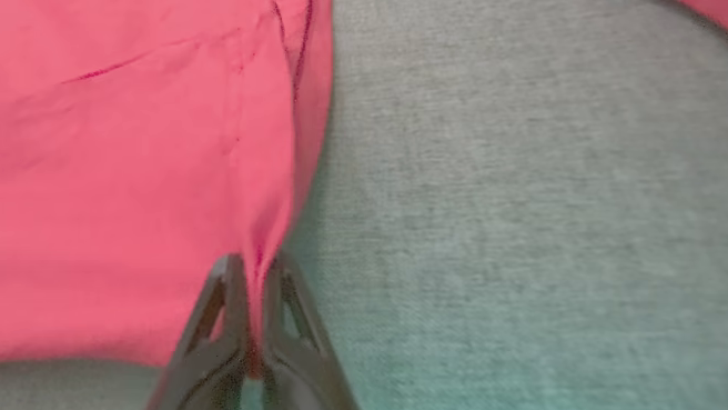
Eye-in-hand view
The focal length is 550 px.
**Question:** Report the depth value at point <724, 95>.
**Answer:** 14.6 cm

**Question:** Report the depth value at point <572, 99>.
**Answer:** 14.7 cm

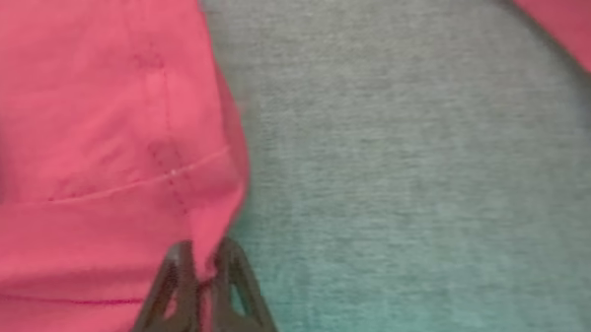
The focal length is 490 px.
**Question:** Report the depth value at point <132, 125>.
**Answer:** 10.0 cm

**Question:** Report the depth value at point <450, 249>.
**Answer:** 11.1 cm

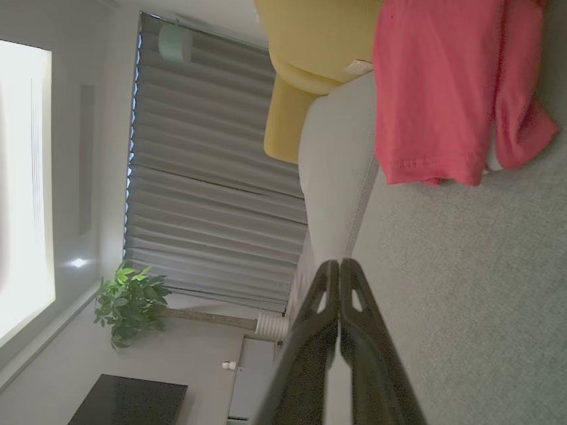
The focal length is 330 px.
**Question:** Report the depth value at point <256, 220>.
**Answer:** 410.9 cm

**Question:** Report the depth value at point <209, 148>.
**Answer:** 389.0 cm

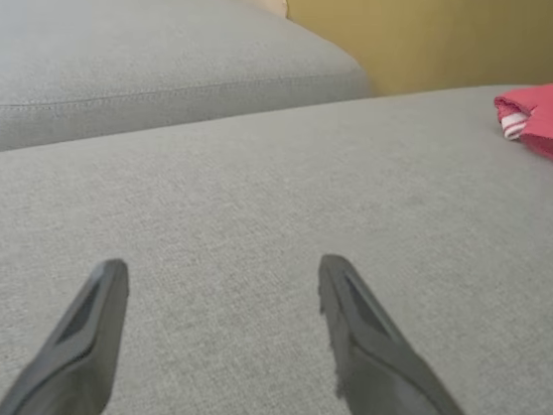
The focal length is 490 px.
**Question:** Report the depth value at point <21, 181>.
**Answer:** 27.7 cm

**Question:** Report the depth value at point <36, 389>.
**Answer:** 6.7 cm

